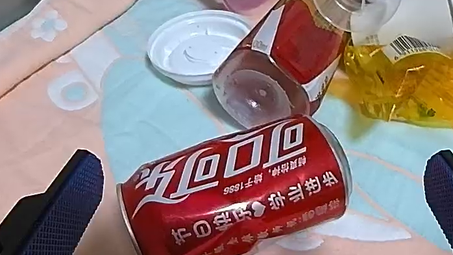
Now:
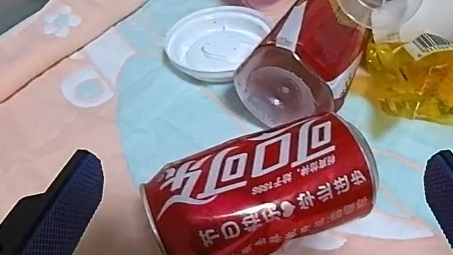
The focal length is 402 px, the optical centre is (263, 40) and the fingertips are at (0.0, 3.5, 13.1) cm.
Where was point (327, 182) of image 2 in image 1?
[298, 183]
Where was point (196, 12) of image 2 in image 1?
[180, 16]
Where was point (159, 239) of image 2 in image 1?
[133, 238]
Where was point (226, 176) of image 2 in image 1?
[198, 176]
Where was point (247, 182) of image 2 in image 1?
[219, 182]
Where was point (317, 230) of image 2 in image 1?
[290, 231]
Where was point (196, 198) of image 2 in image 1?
[169, 197]
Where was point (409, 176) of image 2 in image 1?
[388, 178]
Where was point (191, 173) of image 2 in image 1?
[165, 173]
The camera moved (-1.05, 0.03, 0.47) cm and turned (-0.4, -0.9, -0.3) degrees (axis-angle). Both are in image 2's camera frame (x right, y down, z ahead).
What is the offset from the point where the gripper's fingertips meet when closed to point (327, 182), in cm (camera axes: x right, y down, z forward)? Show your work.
In image 1: (298, 183)
Lens distortion: too large to triangulate
Depth by eye ≈ 17.7 cm
Right of the camera ≈ 3.0 cm
Down from the camera ≈ 6.6 cm
Offset = (right, down, depth) − fingertips = (3.0, 6.6, 17.7) − (0.0, 3.5, 13.1) = (3.0, 3.1, 4.6) cm
Would the fingertips close on that exact spot? no
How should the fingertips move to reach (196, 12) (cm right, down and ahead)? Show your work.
In image 1: (180, 16)
Lens distortion: small
Without the rotation = (180, 16) rotated by (0.4, 0.9, 0.3) degrees = (187, 13)
Disparity in x = 187 − 196 = -9 px, too small to triangulate
Depth by eye ≈ 37.6 cm
Right of the camera = (x − centre x) × depth ÷ focal length = (196 − 263) × 37.6 ÷ 402 = -6.3 cm
Down from the camera = (y − centre y) × depth ÷ focal length = (12 − 40) × 37.6 ÷ 402 = -2.6 cm
Offset = (right, down, depth) − fingertips = (-6.3, -2.6, 37.6) − (0.0, 3.5, 13.1) = (-6.3, -6.1, 24.5) cm
Would the fingertips close on that exact spot? no
